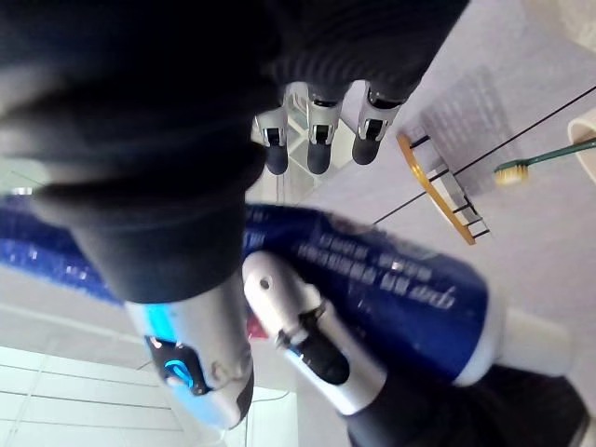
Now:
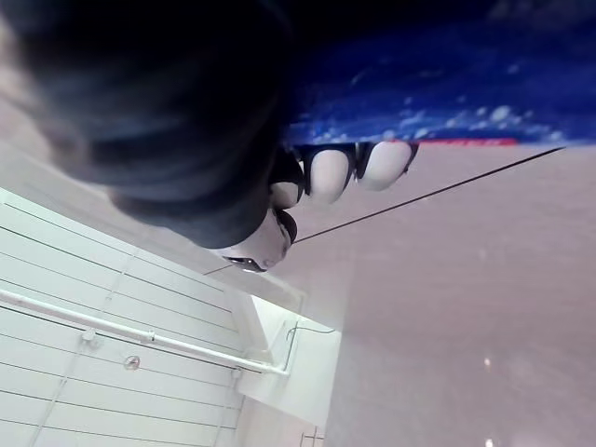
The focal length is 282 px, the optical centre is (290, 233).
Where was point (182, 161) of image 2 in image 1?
on the gripper
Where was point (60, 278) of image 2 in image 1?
out of view
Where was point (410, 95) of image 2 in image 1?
moved
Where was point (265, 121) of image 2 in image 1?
on the gripper
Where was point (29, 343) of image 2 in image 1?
out of view
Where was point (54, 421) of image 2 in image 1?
out of view
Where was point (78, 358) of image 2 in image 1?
out of view
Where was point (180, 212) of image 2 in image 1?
on the gripper
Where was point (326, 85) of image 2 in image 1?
moved
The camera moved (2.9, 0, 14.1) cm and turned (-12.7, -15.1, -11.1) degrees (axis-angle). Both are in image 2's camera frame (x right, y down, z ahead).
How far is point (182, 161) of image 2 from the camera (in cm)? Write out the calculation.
Match in image 1: it moves with the camera, so can't triangulate
Depth by eye ≈ 6.1 cm
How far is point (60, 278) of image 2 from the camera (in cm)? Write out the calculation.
Match in image 1: out of view, so can't triangulate
Depth by eye ≈ 164.2 cm
